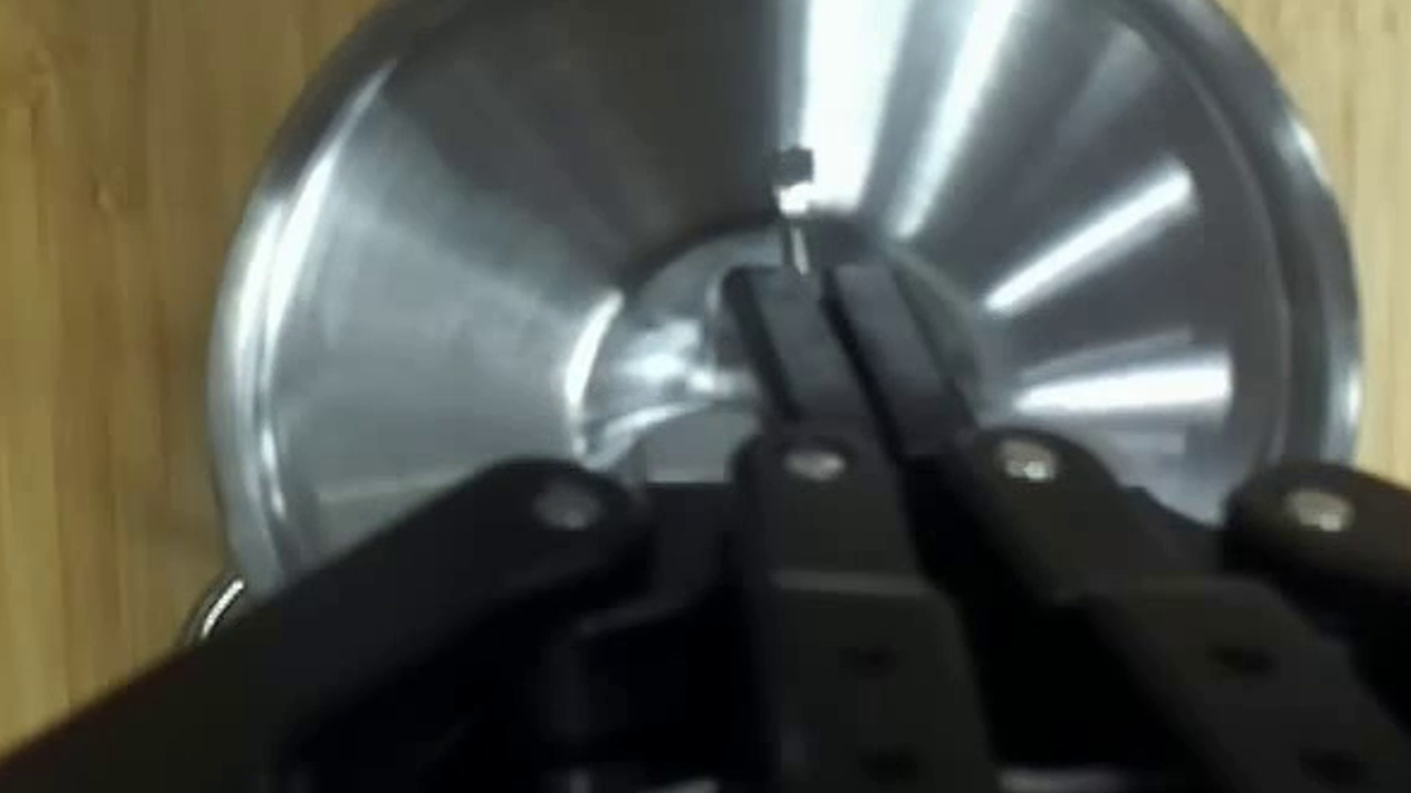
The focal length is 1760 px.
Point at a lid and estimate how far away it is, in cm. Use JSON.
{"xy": [816, 25], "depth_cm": 17.4}
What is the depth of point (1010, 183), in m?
0.176
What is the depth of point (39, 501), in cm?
25.7
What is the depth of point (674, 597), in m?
0.122
